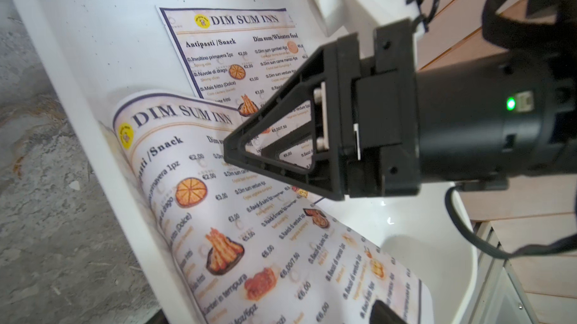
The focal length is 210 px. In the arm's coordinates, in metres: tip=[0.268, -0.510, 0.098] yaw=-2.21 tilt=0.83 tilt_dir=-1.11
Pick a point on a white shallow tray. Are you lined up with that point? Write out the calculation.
White shallow tray: pixel (102, 43)
Going straight down, the gripper lands at: (228, 285)
Error right in the image ≈ -0.100 m
Error up in the image ≈ 0.158 m
Image right, in the arm's axes = (cos(yaw), sin(yaw)) = (cos(-2.21), sin(-2.21)) = (-0.597, -0.803)
Image up, in the arm's axes = (-sin(yaw), cos(yaw)) = (0.803, -0.597)
Move = error right × image right + error up × image up = -0.100 × (-0.597, -0.803) + 0.158 × (0.803, -0.597) = (0.187, -0.014) m
Target = tip + move = (0.268, -0.510) + (0.187, -0.014) = (0.455, -0.524) m
Length of the move = √(0.187² + (-0.014)²) = 0.188 m
Lined up (within 0.02 m)? 0.188 ≥ 0.02, so no
